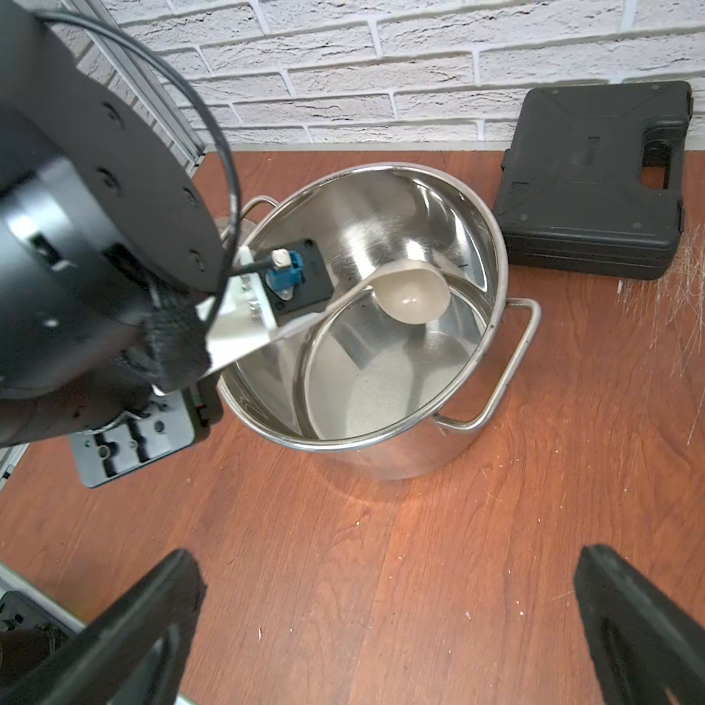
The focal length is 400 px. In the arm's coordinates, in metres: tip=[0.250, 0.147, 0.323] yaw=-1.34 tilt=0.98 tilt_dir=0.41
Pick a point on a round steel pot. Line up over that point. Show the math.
Round steel pot: pixel (397, 459)
Going straight down, the gripper lands at: (480, 575)
Offset right in the picture ≈ -0.056 m
Offset up in the picture ≈ 0.080 m
Picture right, in the arm's axes = (cos(yaw), sin(yaw)) = (cos(-1.34), sin(-1.34)) = (0.229, -0.973)
Picture up, in the arm's axes = (-sin(yaw), cos(yaw)) = (0.973, 0.229)
Move = offset right × picture right + offset up × picture up = -0.056 × (0.229, -0.973) + 0.080 × (0.973, 0.229) = (0.065, 0.073) m
Target = tip + move = (0.250, 0.147) + (0.065, 0.073) = (0.315, 0.220) m
Length of the move = √(0.065² + 0.073²) = 0.098 m
Lined up to begin with (within 0.02 m)? 0.098 ≥ 0.02, so no
